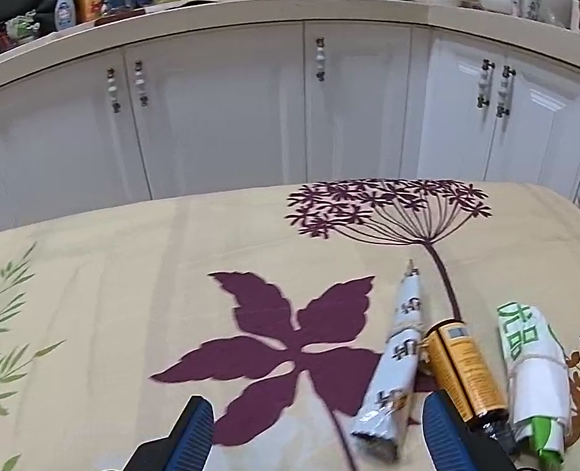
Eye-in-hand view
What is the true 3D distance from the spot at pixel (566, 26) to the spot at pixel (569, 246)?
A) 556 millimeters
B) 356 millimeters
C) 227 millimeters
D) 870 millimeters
D) 870 millimeters
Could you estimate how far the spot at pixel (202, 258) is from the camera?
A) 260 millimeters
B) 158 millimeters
A) 260 millimeters
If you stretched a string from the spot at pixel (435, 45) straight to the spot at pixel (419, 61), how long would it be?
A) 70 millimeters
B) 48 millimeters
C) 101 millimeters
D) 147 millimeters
A) 70 millimeters
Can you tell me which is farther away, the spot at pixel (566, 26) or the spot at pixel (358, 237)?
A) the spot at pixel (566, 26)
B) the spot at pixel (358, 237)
A) the spot at pixel (566, 26)
